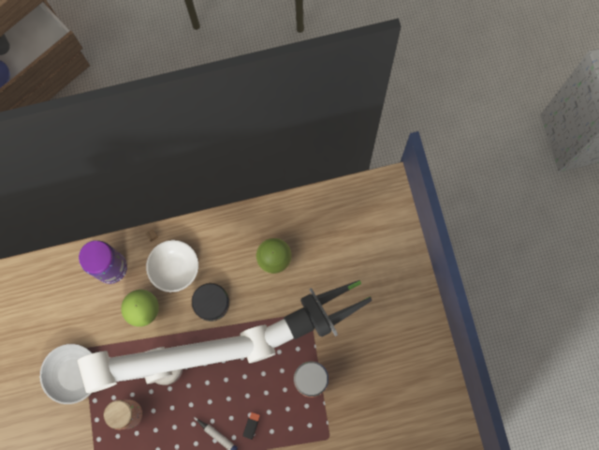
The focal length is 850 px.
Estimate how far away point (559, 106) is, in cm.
279.7
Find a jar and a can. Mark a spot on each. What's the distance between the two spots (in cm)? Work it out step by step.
Jar: pixel (102, 262), depth ≈ 181.4 cm
Can: pixel (210, 302), depth ≈ 190.8 cm
Offset across the image ≈ 24.0 cm
Depth offset = 190.8 - 181.4 = 9.4 cm
Straight-line distance = sqrt(offset across the image^2 + depth offset^2) = sqrt(24.0^2 + 9.4^2) = 25.8 cm
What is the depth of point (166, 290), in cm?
191.7
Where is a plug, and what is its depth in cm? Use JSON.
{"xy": [251, 426], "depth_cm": 187.0}
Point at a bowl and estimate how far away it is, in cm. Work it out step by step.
Pixel: (64, 374)
Opposite edges: (64, 403), (66, 345)
Span in the image = sqrt((66 - 64)^2 + (403 - 345)^2) = 58 px
Physical span ≈ 12.7 cm
Depth = focal length * physical span / span in the image = 850 * 12.7 / 58 = 186.1 cm
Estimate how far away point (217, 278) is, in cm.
195.5
